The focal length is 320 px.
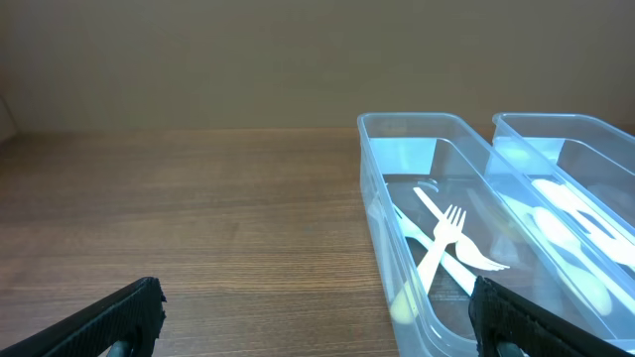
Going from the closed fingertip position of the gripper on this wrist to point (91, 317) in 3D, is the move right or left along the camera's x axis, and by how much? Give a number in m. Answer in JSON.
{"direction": "left", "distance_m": 0.048}

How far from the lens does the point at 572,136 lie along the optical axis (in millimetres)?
420

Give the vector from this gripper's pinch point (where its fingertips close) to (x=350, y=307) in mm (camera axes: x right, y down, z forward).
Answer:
(29, 80, 189)

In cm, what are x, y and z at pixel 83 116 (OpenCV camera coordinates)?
(-43.6, -11.7, 59.0)

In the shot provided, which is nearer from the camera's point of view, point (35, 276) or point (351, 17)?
point (35, 276)

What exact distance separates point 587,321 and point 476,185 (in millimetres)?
162

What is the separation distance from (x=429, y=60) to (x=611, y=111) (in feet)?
1.31

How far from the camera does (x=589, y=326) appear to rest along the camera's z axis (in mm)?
256

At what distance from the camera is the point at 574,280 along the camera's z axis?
0.27m

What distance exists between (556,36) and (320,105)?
1.381 feet

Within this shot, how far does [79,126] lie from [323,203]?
1.674 feet

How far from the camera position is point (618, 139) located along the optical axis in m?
0.37

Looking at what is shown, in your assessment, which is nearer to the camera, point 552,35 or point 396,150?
point 396,150

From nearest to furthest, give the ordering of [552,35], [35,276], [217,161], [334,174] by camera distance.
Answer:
[35,276] < [334,174] < [217,161] < [552,35]

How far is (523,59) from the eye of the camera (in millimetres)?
567

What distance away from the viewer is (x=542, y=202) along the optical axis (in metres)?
0.28

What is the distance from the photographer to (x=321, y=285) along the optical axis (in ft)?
1.00

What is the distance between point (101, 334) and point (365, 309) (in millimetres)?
245

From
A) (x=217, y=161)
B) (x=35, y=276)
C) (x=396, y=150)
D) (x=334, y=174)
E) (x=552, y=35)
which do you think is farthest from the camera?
(x=552, y=35)

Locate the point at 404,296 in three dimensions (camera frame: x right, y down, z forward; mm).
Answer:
(59, 80, 222)

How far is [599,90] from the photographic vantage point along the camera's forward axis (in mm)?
605

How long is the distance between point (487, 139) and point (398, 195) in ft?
0.89

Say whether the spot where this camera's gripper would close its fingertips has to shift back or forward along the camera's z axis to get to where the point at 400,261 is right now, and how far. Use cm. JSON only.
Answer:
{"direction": "forward", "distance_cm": 12.6}

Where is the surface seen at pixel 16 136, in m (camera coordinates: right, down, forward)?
(-0.553, -0.079, 0.583)

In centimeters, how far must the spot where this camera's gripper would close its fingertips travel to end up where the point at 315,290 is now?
21.7

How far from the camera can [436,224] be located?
1.233 ft

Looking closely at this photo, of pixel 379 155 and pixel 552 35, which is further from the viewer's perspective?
pixel 552 35
